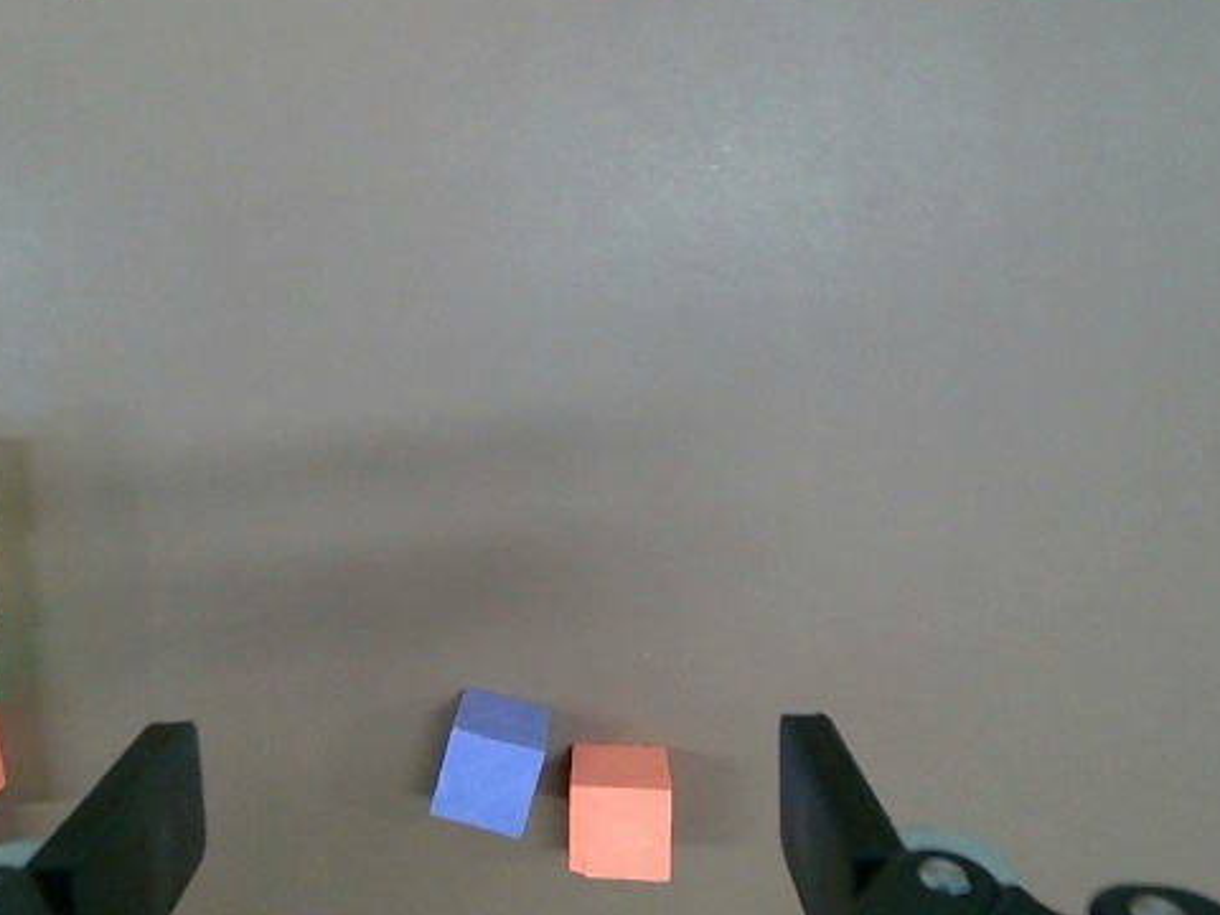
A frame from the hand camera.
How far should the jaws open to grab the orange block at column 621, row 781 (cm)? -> Around 6 centimeters.
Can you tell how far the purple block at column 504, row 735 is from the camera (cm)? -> Around 60 centimeters.
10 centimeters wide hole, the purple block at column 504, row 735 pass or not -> Yes.
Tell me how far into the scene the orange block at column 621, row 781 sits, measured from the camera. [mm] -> Around 608 millimeters.
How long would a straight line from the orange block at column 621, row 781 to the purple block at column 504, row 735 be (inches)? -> Around 3 inches.
